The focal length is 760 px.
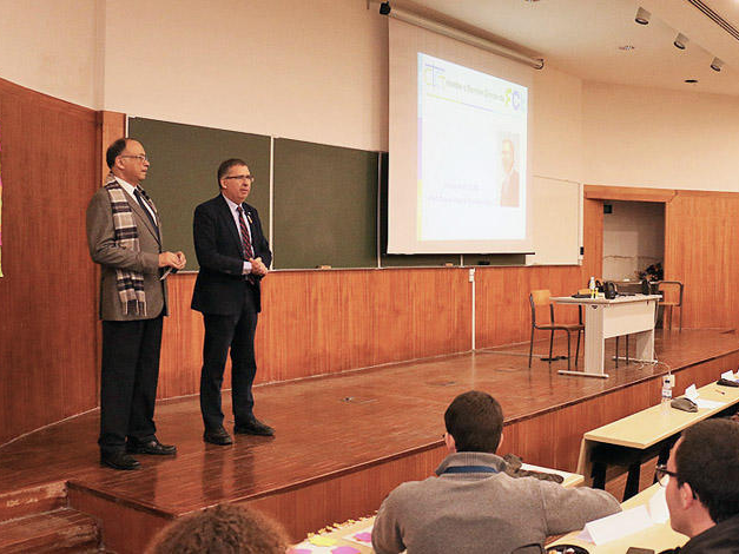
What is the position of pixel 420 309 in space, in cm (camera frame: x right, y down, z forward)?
(53, 34, 795)

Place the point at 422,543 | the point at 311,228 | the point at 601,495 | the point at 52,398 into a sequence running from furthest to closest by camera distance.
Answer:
the point at 311,228 → the point at 52,398 → the point at 601,495 → the point at 422,543

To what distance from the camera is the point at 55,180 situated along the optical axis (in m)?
4.81

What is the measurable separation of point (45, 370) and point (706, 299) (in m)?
9.70

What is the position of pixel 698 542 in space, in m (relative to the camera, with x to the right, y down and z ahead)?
(0.66, 0.53, 1.51)

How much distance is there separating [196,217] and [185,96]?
77.6 inches

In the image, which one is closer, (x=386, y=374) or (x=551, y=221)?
(x=386, y=374)

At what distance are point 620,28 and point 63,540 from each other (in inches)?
294

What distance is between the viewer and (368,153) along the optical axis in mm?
7374

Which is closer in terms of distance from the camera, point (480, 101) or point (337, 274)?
point (337, 274)

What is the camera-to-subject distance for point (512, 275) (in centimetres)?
932

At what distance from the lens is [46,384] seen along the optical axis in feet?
15.2

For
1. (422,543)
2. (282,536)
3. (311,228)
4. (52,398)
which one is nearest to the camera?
(282,536)

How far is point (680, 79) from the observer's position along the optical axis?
34.5ft

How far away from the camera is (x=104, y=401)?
142 inches

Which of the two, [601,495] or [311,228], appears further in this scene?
[311,228]

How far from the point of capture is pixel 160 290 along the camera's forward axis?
3803 millimetres

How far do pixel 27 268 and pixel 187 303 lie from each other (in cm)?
142

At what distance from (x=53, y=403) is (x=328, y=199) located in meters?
3.09

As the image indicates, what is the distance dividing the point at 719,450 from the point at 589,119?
33.1ft

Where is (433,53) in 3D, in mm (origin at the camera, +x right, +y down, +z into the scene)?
(653, -2289, 7813)

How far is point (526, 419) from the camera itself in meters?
5.05

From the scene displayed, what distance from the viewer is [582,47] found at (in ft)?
29.7
